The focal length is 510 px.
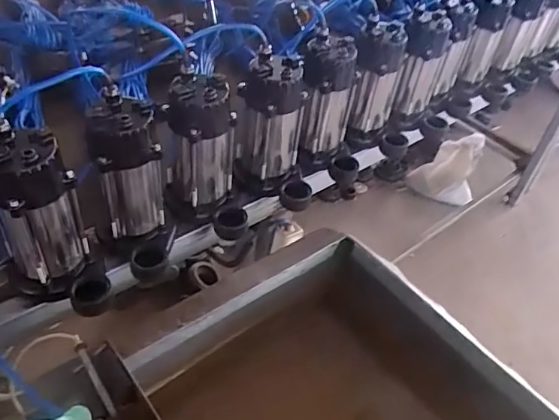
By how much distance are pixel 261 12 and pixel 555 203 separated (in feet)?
4.779

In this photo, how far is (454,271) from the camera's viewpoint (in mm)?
1928

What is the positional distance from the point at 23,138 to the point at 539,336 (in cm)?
172.5

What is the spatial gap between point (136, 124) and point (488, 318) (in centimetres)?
155.4

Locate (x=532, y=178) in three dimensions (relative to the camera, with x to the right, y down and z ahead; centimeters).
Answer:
(102.4, -12.8, 208.5)

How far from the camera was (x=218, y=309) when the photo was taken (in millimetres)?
763

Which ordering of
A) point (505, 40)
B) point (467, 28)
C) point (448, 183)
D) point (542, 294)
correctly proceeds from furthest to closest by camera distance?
1. point (448, 183)
2. point (542, 294)
3. point (505, 40)
4. point (467, 28)

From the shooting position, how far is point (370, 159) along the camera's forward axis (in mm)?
1059

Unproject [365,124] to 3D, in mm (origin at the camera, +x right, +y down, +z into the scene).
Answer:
(175, -174, 1042)

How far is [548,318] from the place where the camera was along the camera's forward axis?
1.787 meters

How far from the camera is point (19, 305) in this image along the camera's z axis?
2.339 feet

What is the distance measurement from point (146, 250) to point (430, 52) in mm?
646

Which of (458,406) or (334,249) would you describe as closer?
(458,406)

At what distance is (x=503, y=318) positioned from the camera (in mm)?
1812

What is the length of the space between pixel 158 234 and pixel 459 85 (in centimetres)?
78.7

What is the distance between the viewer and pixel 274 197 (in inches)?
37.10

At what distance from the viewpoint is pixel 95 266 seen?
754 millimetres

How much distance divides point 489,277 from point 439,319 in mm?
1248

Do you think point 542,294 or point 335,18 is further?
point 542,294

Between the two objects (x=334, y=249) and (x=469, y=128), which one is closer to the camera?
(x=334, y=249)

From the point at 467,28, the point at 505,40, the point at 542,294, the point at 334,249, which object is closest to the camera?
the point at 334,249

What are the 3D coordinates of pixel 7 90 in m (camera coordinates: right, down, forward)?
(-0.530, -0.233, 0.990)

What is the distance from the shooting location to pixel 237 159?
0.928 m
